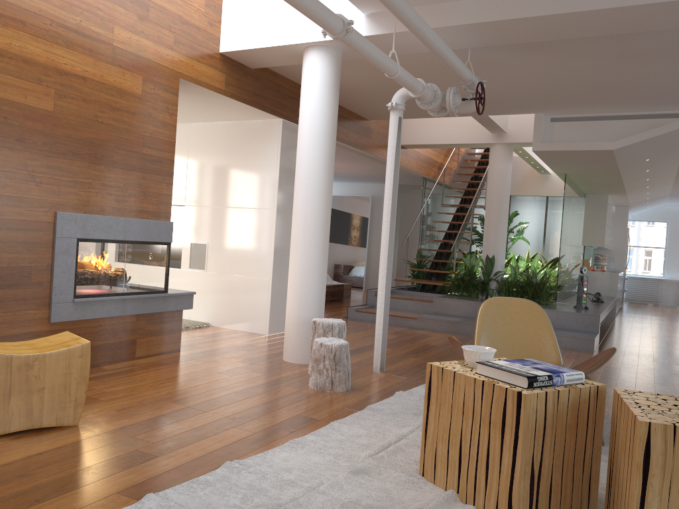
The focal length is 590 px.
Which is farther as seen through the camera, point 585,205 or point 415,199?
point 415,199

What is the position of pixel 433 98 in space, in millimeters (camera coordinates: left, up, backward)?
(-757, 1259, -4743)

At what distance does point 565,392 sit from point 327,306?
281 inches

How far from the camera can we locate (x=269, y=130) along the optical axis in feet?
20.4

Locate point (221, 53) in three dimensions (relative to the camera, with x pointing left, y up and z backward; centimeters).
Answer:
(105, 178, -521)

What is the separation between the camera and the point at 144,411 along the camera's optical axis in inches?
130

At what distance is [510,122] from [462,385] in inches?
257

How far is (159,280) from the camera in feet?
15.6

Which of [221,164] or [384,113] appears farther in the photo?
[384,113]

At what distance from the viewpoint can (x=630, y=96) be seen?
235 inches

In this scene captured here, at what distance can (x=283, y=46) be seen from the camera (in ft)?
16.1

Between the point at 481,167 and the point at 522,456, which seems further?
the point at 481,167

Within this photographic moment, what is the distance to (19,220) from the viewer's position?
3.66 meters

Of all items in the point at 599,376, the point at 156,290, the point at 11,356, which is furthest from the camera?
the point at 599,376

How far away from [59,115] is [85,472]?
2434 mm

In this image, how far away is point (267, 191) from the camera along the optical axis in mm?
6216

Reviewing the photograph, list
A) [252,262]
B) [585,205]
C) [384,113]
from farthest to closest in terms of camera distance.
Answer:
[585,205], [384,113], [252,262]

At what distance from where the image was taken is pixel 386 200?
469 centimetres

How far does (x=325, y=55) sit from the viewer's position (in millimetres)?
4812

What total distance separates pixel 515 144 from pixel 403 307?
2.78 meters

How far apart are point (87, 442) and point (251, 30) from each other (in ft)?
11.9

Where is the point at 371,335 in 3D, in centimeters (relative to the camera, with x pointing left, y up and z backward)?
(-37, -92, -668)

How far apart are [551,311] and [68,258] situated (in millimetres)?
5631
